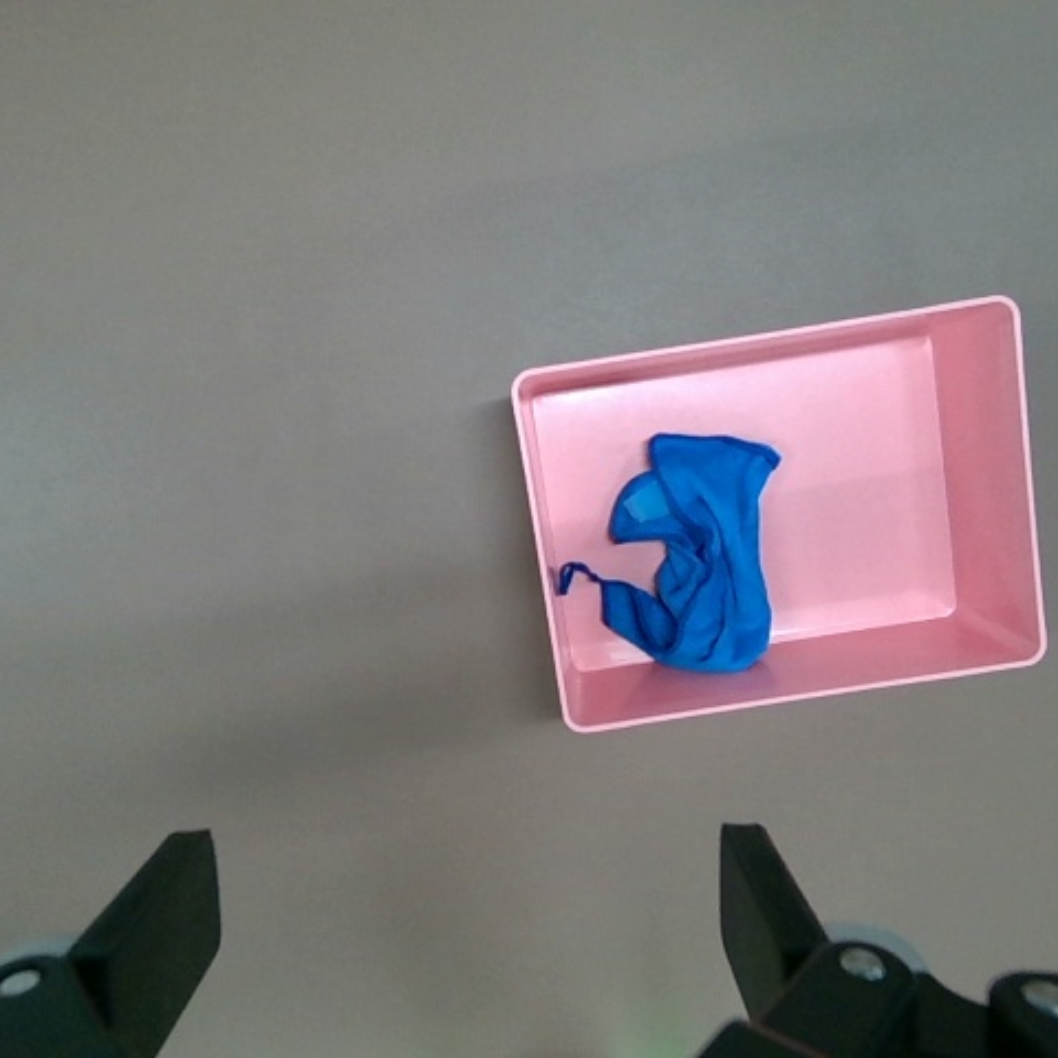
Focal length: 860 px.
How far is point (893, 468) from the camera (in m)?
0.642
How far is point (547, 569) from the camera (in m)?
0.588
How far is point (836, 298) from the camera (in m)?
0.625
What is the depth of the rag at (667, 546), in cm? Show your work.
Actual size ≈ 16.9 cm
Edges: (663, 662), (672, 435)
Apparent size = √((672 - 663)² + (662 - 435)²) = 227 px
Distance = focal length · actual size / apparent size = 860 · 16.9 / 227 = 64.0 cm
